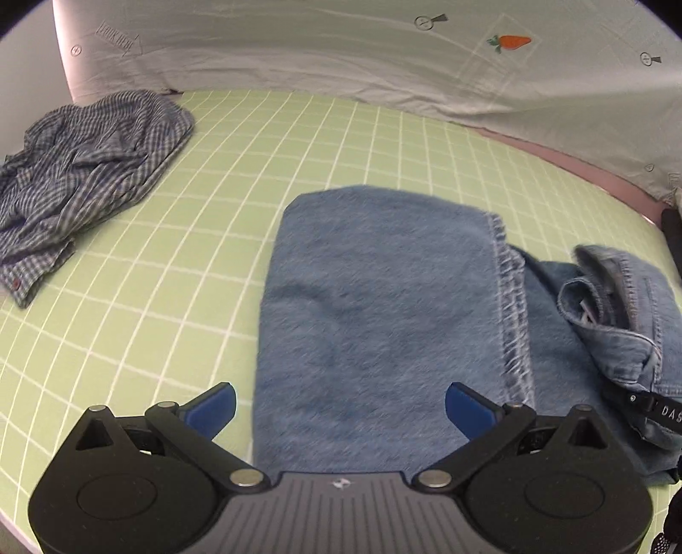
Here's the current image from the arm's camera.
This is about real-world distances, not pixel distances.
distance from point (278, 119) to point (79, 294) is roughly 35.0 centimeters
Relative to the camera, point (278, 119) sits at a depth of 39.6 centimeters.
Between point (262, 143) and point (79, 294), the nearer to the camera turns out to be point (79, 294).
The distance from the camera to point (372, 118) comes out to 42.2 centimeters.
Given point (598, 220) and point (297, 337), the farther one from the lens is point (598, 220).
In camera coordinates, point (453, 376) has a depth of 19.7 centimeters.
